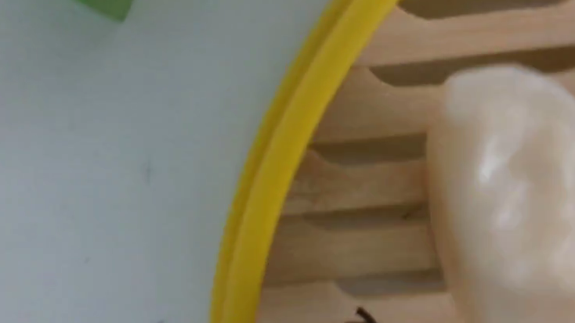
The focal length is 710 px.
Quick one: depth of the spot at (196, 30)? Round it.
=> Estimated at 16 cm.
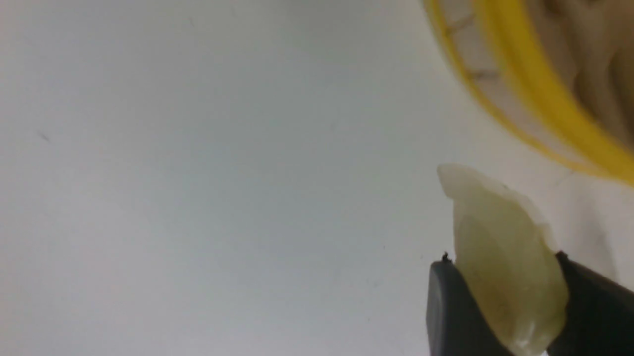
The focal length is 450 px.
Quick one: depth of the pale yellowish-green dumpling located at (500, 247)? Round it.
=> Estimated at 11 cm.
